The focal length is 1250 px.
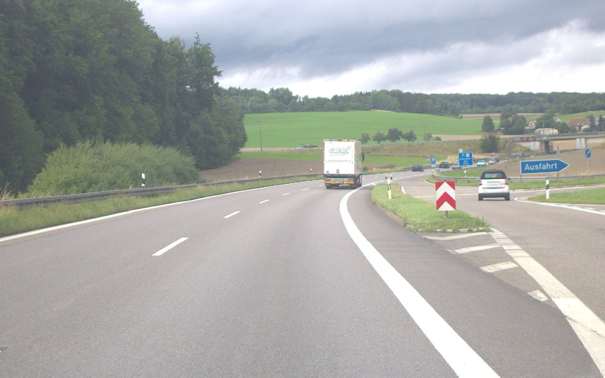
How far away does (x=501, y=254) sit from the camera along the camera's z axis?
2281 cm

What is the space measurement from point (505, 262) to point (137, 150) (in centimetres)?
4366

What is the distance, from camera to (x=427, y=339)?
11.3 m

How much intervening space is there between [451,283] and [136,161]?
43996 mm

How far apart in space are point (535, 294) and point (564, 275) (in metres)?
2.59

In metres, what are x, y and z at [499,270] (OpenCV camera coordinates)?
(2.99, 1.23, 19.04)

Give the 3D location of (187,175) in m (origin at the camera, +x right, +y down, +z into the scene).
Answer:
(-6.56, -0.77, 71.31)

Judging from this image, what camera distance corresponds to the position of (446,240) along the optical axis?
27.1 metres

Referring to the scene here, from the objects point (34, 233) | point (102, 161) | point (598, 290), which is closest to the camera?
point (598, 290)

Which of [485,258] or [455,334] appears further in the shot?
[485,258]

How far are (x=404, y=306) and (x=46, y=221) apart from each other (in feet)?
62.0

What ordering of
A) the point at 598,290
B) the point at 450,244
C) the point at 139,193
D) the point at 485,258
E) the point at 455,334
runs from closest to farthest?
1. the point at 455,334
2. the point at 598,290
3. the point at 485,258
4. the point at 450,244
5. the point at 139,193

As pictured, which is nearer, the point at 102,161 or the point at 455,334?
the point at 455,334

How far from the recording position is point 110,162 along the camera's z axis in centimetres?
5713

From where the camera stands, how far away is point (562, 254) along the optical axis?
2234cm

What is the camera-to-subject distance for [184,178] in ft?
225

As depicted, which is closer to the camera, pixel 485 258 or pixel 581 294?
pixel 581 294

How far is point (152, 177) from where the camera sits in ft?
179

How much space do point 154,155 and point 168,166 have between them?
6.49 feet

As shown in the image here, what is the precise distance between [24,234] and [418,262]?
11031 mm

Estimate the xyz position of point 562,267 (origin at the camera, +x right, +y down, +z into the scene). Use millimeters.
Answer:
(4026, 1206, 19421)

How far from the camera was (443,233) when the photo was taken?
30198 mm

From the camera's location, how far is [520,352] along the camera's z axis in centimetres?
1061
